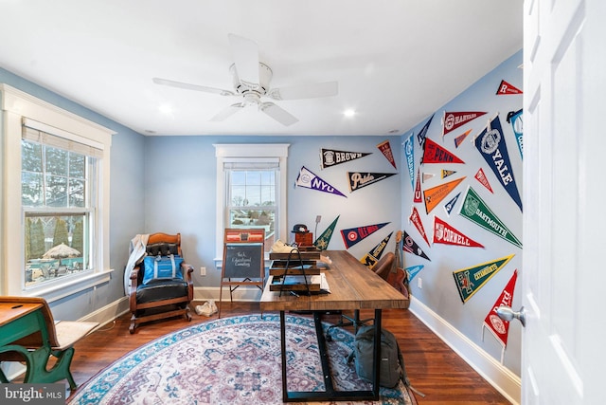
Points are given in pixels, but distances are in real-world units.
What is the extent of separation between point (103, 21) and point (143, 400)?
2461 millimetres

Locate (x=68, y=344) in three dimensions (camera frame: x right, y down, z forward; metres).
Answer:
(-1.62, 0.98, 1.68)

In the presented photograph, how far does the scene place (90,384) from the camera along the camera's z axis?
1.83m

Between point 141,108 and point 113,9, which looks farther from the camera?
point 141,108

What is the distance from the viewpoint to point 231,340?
7.89ft

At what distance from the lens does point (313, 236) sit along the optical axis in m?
3.59

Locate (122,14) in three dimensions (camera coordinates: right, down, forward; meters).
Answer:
(-1.03, -1.07, 1.38)

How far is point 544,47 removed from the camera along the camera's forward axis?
62 cm

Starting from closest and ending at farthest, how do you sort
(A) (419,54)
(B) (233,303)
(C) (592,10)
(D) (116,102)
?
(C) (592,10), (A) (419,54), (D) (116,102), (B) (233,303)

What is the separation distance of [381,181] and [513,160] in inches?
73.9

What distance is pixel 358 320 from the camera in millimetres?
2496

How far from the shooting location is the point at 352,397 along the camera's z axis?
1.68 m

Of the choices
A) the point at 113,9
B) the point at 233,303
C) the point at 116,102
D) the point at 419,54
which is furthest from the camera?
the point at 233,303

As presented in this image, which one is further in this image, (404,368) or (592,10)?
(404,368)

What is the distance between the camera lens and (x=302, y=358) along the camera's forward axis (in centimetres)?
213

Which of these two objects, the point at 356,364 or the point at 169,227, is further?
the point at 169,227

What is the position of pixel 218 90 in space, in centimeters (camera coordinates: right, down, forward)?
(-59, -78, 169)

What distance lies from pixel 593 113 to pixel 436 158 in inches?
101

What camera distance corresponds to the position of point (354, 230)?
358cm

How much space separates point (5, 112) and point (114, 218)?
144cm

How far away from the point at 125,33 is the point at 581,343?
2343 millimetres

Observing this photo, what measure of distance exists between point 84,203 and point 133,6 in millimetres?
2356

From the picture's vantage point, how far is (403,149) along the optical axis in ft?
11.5
